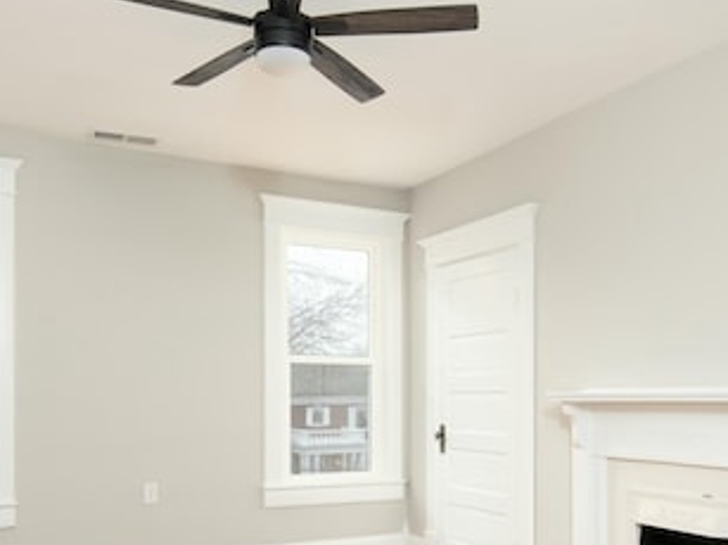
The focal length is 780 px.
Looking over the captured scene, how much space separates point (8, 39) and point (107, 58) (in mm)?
415

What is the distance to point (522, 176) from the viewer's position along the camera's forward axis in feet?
15.6

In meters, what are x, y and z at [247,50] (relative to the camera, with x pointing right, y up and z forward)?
(-0.41, 0.77, 2.85)

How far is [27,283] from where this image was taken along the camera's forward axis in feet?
15.6

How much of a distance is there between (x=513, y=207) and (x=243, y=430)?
2.30 m

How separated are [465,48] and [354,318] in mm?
2578

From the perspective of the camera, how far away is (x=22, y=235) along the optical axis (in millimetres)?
4764

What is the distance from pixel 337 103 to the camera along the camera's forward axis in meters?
4.26

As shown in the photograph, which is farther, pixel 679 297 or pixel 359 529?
pixel 359 529

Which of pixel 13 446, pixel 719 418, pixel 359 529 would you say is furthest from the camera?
pixel 359 529

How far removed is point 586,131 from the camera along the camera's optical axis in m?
4.30

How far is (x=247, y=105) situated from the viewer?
4.31 m

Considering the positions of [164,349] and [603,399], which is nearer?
[603,399]

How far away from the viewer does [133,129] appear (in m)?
4.72

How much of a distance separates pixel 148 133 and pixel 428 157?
1748 millimetres

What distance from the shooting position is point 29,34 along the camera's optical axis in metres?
3.54

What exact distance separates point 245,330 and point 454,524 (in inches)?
75.8

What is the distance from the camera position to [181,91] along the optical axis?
412 centimetres

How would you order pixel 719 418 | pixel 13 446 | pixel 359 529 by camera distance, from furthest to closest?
pixel 359 529 → pixel 13 446 → pixel 719 418

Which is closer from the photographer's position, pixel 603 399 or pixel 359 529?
pixel 603 399

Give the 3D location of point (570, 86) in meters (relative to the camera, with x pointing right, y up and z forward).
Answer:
(1.05, 0.93, 4.08)

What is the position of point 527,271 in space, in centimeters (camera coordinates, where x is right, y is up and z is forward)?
(96, 0, 461)

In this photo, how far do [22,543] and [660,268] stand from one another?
3.88 metres
